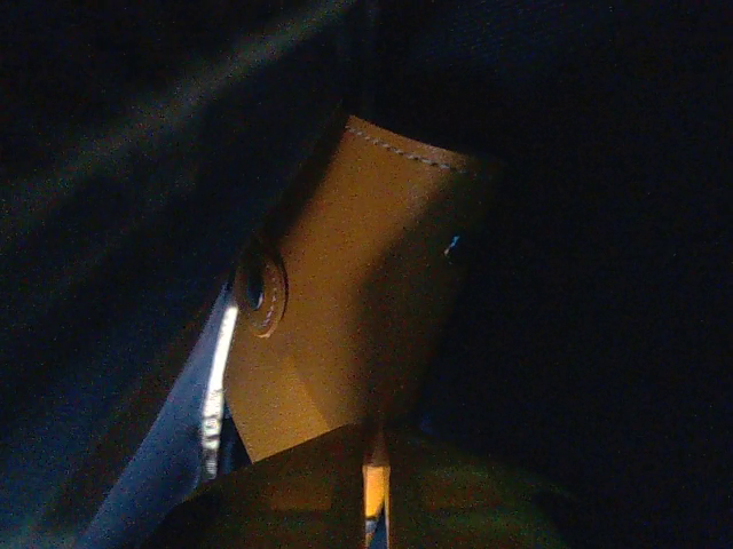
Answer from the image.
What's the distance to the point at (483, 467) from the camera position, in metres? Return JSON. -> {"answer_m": 0.071}
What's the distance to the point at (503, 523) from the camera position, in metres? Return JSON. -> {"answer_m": 0.058}
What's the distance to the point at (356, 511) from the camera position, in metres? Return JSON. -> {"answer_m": 0.059}
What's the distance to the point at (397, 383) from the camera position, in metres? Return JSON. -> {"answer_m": 0.102}
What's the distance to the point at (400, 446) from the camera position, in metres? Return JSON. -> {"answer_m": 0.078}
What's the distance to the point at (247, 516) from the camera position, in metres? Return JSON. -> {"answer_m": 0.059}
